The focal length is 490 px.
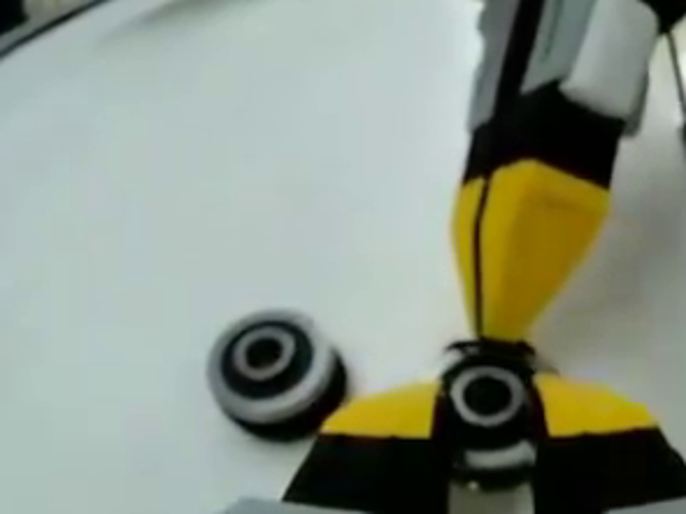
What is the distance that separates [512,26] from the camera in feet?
0.474

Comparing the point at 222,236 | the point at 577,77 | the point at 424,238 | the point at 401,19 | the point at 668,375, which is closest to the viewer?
the point at 577,77

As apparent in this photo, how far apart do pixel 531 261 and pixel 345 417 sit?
0.059 metres

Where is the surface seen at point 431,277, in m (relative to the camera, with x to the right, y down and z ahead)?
(0.034, 0.008, 0.191)

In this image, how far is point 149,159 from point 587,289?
0.911 ft

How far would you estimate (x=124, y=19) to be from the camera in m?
0.780

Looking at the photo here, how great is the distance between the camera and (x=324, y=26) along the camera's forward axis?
477 millimetres

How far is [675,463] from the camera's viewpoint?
0.069 meters

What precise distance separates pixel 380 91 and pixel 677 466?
30.3cm

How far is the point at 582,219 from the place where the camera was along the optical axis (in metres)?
0.112

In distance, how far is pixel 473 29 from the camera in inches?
15.82

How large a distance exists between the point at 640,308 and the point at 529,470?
3.10 inches

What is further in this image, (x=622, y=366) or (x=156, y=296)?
(x=156, y=296)

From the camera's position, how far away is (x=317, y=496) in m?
0.079

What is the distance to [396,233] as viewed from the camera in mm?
215

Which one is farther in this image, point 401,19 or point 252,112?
point 401,19

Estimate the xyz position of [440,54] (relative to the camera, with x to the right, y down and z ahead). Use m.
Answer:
(0.074, -0.160, 0.363)

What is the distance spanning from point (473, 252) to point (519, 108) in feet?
0.139

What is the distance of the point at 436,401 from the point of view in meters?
0.108

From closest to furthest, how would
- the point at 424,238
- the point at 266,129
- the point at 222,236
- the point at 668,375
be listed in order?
the point at 668,375, the point at 424,238, the point at 222,236, the point at 266,129

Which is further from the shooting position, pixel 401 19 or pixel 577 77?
pixel 401 19

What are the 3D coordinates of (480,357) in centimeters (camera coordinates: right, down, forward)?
(3.8, 3.0, 13.7)

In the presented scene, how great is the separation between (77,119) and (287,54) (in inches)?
8.50
